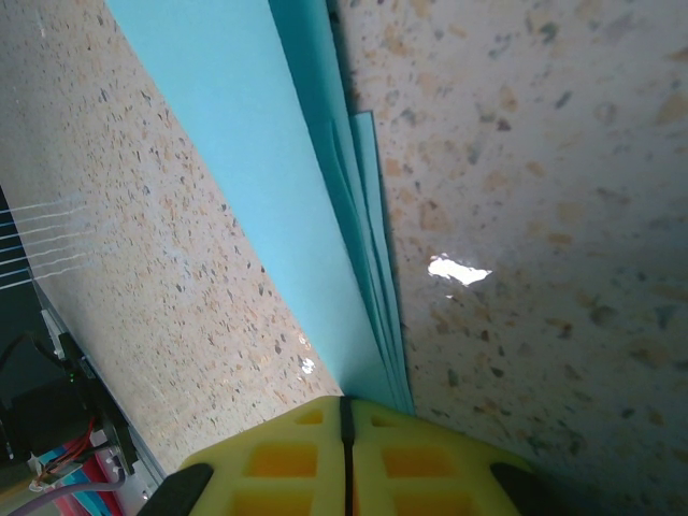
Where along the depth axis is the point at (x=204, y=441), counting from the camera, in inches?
Along the camera's viewing axis, the point at (x=204, y=441) is 7.7 in out.
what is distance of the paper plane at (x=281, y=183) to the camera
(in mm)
The estimated depth of the paper plane at (x=281, y=183) from the camera is 79 mm.
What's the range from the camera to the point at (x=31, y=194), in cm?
From the lens, the point at (x=31, y=194) is about 36.4 cm away.
